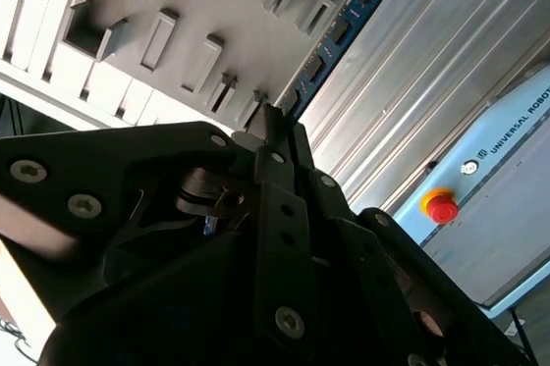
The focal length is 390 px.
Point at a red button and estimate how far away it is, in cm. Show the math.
Location: (443, 209)
Opposite edges: (434, 197), (450, 221)
Size in pixels = √((450 - 434)² + (221 - 197)²) = 29 px
Real size ≈ 3.0 cm
Distance from the camera = focal length × real size / size in pixels = 390 × 3.0 / 29 = 40.3 cm
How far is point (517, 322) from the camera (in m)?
1.720
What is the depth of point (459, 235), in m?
0.442
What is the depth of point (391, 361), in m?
0.068
